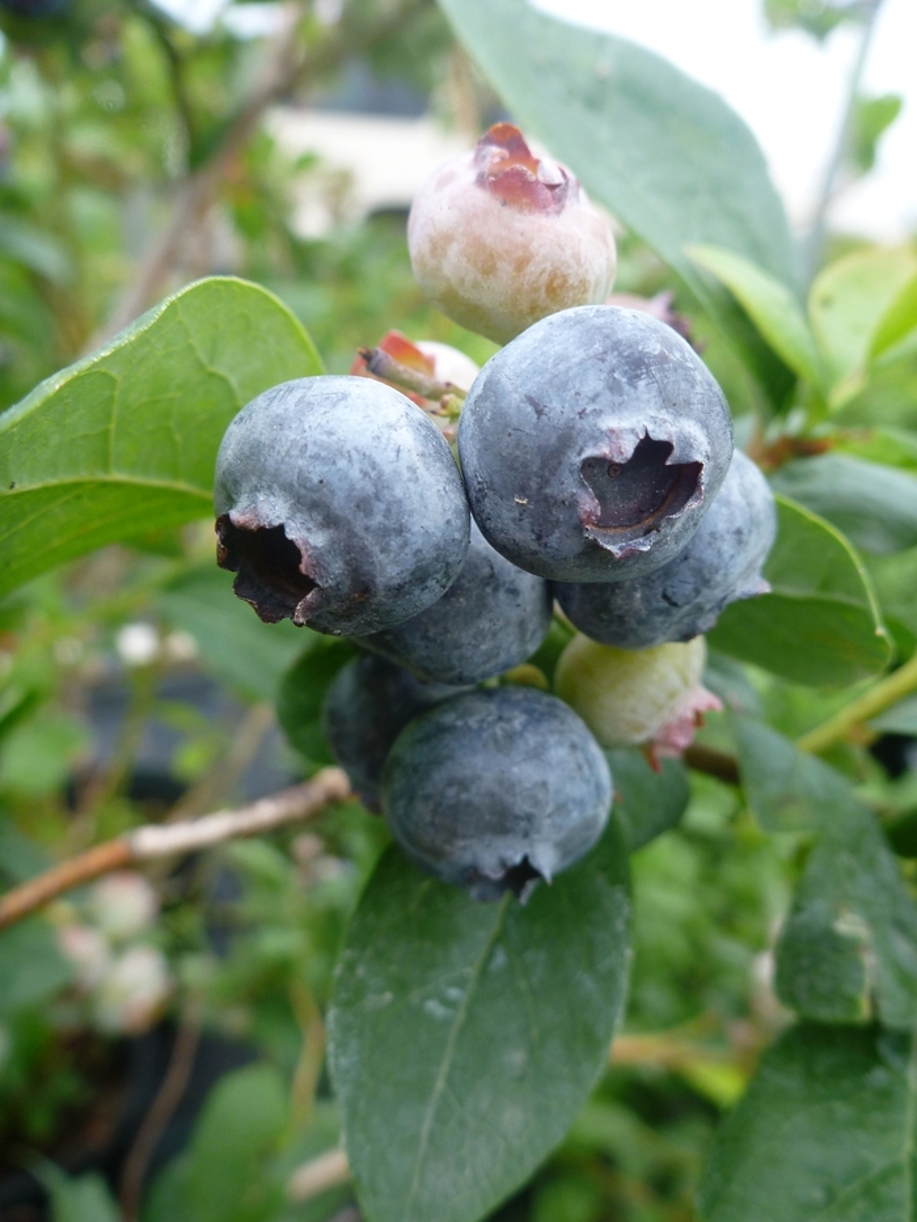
Of the blueberry at <592, 444> and the spot at <539, 1030>, which lies nearer to the camera?
blueberry at <592, 444>
I want to know how far the unripe pale berry at <507, 239> is from the camera. (in metres) Number only.
0.086
How far does the green leaf at <808, 609> lie from the point of view of this shot (metres)? Number only.
0.096
Measure the straight-line distance from the pale yellow-green berry at <629, 686> to the unripe pale berry at <507, 239>. (in metres) Number only.
0.031
